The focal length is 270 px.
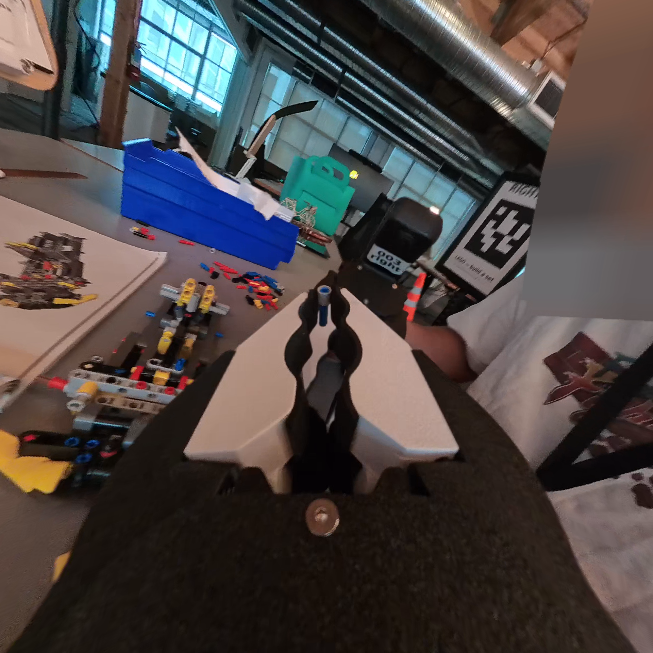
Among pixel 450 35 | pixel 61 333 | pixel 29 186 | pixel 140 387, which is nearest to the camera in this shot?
pixel 140 387

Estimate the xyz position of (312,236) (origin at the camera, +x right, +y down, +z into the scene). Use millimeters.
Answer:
(-60, -387, 1185)

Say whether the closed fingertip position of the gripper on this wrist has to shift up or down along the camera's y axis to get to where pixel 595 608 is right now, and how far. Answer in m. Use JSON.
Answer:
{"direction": "down", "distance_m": 0.059}

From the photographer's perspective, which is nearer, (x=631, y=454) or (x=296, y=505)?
(x=296, y=505)

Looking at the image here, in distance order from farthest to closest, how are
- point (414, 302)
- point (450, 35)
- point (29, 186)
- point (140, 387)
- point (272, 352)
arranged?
point (450, 35)
point (414, 302)
point (29, 186)
point (140, 387)
point (272, 352)

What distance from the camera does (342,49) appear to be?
13.897 feet

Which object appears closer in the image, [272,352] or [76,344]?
[272,352]

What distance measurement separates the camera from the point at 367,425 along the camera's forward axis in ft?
0.230

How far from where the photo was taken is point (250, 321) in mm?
357

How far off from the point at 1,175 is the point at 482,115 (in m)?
6.029

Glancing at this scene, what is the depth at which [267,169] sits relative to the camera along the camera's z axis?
3.924 meters

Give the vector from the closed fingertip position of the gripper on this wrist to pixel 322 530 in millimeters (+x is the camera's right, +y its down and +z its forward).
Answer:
(-1, 53, -101)

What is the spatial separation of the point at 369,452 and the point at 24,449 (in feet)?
0.528

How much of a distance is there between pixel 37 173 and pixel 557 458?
0.765 m

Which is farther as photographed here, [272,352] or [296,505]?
[272,352]

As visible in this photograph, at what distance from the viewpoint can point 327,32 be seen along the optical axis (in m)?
4.107

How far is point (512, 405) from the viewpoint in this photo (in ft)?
1.080

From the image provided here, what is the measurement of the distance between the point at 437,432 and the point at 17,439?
0.196 meters

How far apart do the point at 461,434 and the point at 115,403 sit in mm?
188

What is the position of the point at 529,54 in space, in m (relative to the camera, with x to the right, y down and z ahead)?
(2.416, -3.239, 3.267)

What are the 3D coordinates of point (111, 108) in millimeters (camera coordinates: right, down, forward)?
(-2562, -2595, 3258)

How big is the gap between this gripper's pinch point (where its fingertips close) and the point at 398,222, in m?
0.101

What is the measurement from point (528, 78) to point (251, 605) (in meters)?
4.371

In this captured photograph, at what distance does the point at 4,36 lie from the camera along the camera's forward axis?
296 mm

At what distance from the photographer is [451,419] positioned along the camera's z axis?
0.238ft

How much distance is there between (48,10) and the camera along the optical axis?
3445 mm

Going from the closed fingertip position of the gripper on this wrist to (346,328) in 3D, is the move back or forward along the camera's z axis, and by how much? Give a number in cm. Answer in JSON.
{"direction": "back", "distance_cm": 4.5}
